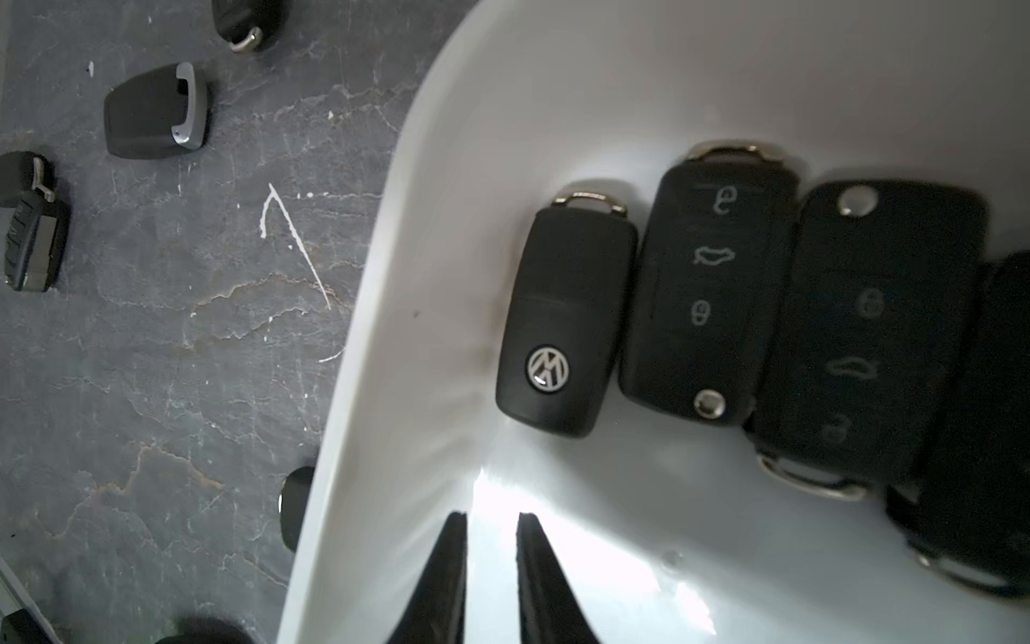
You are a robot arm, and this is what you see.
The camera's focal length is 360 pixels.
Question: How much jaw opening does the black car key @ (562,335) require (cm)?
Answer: 3.2

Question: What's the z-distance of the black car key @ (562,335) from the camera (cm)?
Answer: 10.4

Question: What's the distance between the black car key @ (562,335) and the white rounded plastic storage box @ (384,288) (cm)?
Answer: 5.3

